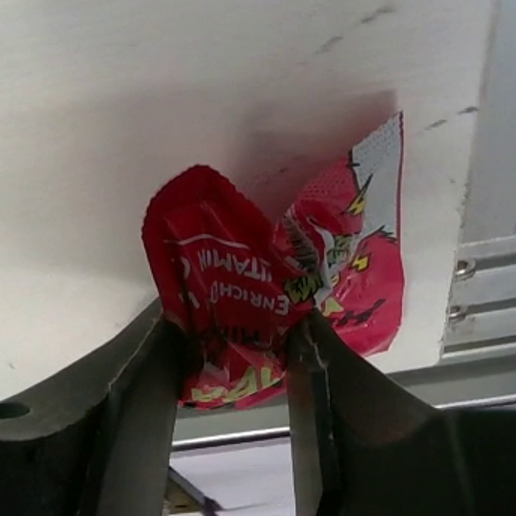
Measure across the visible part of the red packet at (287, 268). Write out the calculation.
Real size ≈ 5.3 cm
Endpoints: (162, 301), (398, 240)
Size in pixels = √((398 − 162)² + (301 − 240)²) = 244 px
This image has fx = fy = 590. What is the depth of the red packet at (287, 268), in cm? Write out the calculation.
Depth = focal length × real size / size in pixels = 590 × 5.3 / 244 = 12.8 cm
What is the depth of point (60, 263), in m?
0.137
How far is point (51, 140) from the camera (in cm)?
10.6
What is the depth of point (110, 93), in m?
0.099
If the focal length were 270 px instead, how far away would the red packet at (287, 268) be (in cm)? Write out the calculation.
Depth = focal length × real size / size in pixels = 270 × 5.3 / 244 = 5.9 cm
